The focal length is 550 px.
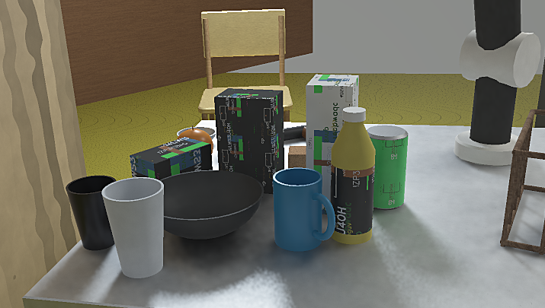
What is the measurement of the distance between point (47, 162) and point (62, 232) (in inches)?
7.64

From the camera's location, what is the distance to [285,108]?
2547mm

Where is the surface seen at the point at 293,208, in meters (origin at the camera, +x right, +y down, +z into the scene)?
(0.028, 0.073, 0.740)

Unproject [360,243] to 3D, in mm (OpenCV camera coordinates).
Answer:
(122, 126, 778)

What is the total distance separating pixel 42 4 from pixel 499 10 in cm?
98.1

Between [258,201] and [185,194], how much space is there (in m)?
0.159

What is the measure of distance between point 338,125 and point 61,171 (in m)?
0.852

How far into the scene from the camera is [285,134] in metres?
1.201

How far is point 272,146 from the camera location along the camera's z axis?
0.915 metres

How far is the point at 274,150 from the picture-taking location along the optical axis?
91.8 cm

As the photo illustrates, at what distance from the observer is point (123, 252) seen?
69.2 cm

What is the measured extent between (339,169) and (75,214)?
0.366m

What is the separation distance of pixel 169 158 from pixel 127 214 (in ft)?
0.825

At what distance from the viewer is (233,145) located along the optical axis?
93.5 cm

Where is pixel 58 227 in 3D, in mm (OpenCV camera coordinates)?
(-538, 184, 1375)

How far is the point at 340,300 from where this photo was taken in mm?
653

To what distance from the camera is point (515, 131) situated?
4.039ft

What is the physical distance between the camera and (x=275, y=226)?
2.537 feet
